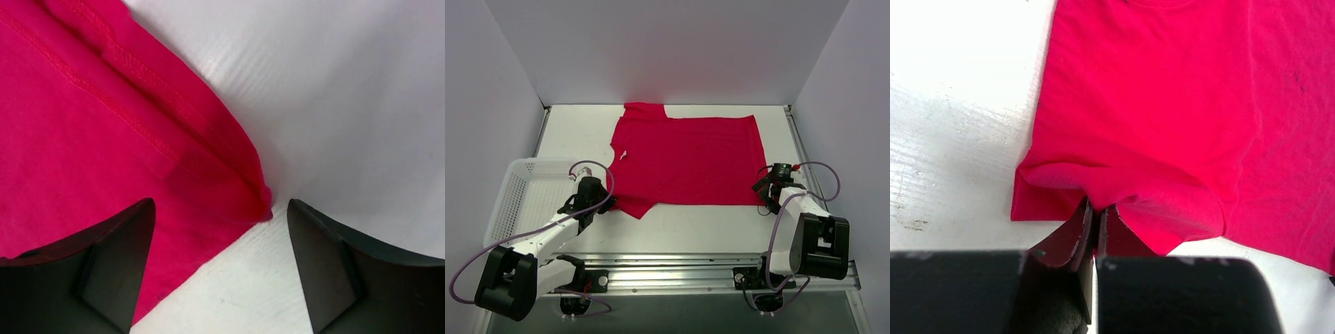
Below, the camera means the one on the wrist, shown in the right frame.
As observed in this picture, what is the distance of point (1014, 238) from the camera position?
6.62 inches

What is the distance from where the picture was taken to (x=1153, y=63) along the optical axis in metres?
0.190

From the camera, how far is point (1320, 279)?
1.568 feet

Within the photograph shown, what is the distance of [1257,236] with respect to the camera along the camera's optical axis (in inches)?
12.61

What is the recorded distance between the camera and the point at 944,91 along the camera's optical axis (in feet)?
0.434

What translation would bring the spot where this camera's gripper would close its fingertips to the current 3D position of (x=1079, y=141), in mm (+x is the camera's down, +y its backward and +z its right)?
(-36, -28, -16)

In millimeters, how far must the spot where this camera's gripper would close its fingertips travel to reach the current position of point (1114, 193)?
9

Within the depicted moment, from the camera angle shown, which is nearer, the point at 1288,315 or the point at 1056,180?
the point at 1056,180

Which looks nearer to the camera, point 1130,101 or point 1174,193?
point 1130,101

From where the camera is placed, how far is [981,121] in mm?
144

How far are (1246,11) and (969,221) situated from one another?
0.258m

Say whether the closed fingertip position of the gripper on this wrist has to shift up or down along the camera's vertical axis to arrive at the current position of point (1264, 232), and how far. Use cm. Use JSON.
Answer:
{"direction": "down", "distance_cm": 5.8}

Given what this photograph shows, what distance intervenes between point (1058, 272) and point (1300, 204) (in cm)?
41.4

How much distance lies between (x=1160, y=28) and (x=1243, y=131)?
13.1cm

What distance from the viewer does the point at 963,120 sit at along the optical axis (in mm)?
139

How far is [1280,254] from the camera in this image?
36.5 cm

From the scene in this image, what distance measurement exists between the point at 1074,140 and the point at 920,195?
0.089 m

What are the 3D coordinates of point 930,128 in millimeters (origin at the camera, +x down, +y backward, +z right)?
(-20, -133, -89)

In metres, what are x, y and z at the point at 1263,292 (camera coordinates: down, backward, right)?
(0.014, -0.031, 0.017)

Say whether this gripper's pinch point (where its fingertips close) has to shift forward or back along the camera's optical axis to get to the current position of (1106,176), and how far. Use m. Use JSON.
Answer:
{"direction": "forward", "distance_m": 0.025}

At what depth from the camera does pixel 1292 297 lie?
42.6 centimetres

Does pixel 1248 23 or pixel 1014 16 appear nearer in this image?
pixel 1014 16

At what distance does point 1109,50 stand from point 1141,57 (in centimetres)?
2.5

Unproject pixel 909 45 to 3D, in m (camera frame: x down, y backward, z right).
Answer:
(-0.056, -0.122, -0.091)

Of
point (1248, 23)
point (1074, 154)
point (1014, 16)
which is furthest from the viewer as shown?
point (1248, 23)

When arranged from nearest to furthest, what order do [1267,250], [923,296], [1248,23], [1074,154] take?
[923,296] → [1074,154] → [1248,23] → [1267,250]

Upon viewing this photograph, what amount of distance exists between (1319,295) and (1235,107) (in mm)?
456
